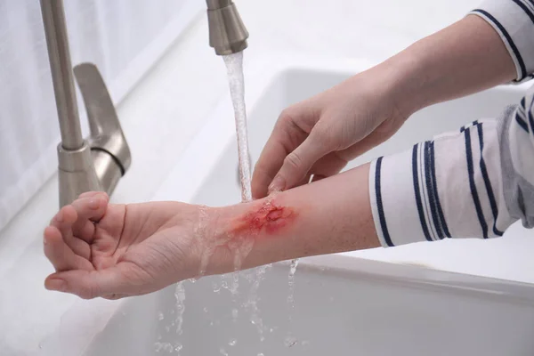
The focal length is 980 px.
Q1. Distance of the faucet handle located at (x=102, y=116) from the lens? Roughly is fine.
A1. Somewhere near 101 cm.

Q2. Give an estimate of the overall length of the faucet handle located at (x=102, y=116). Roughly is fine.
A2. I'd say 12 cm.

